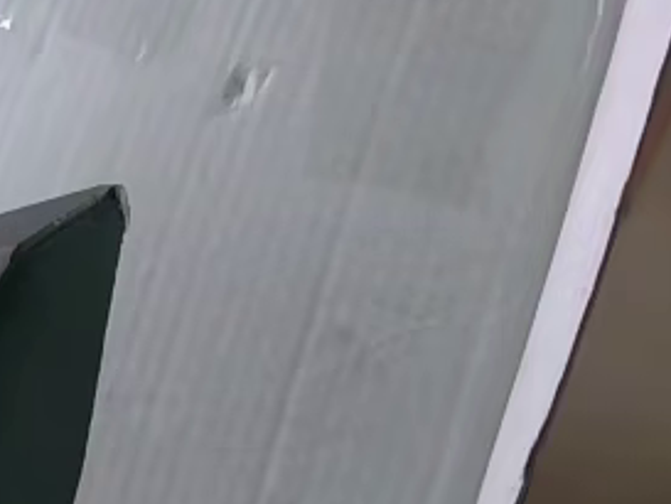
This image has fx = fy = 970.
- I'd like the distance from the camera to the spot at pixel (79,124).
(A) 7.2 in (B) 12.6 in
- A
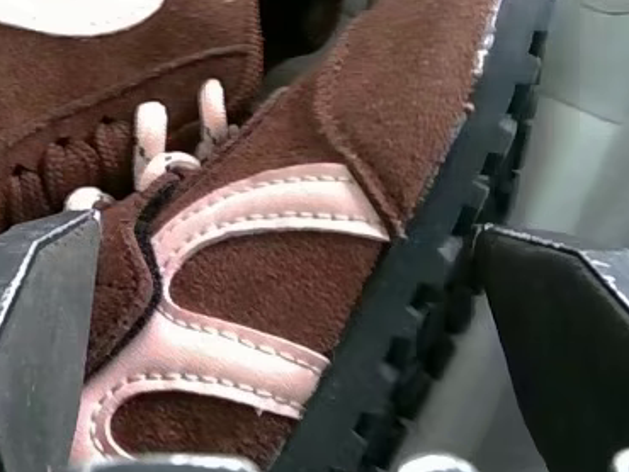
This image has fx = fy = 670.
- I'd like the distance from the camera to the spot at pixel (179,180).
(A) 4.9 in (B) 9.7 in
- A
